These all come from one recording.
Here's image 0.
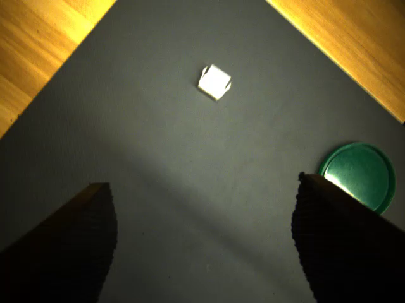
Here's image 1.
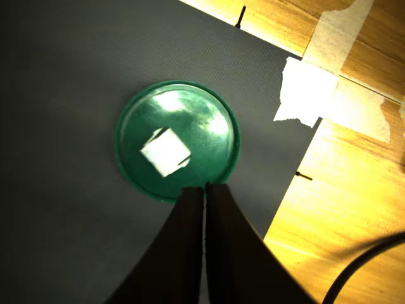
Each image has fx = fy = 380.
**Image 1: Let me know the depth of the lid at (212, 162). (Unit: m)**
The lid at (212, 162) lies at roughly 0.211 meters from the camera.

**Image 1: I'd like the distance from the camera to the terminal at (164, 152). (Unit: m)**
By my estimate, the terminal at (164, 152) is 0.205 meters from the camera.

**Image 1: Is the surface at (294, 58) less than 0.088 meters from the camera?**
nope

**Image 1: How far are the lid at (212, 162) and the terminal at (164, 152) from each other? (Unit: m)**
The distance separating the lid at (212, 162) and the terminal at (164, 152) is roughly 0.027 meters.

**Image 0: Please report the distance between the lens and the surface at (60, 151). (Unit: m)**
The distance from the camera to the surface at (60, 151) is 0.299 meters.

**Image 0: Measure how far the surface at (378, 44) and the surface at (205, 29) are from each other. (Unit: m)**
Measured point to point, the surface at (378, 44) and the surface at (205, 29) are 0.158 meters apart.

